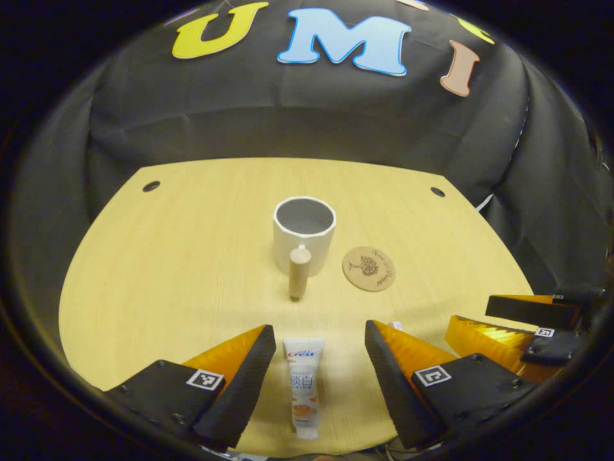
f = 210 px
(1) The desktop at x=164, y=282 vs the toothpaste at x=304, y=383, which is nearer the lens?
Solution: The toothpaste
(2) Okay, the coaster at x=369, y=269 versus the spot at pixel x=348, y=136: which one's closer to the camera?
Solution: The coaster at x=369, y=269
(3) The spot at pixel x=204, y=317 — depth? Roughly is fine.
Solution: 235 millimetres
(4) Which is nearer to the camera, would you say: the spot at pixel x=327, y=198 or the spot at pixel x=476, y=315?
Solution: The spot at pixel x=476, y=315
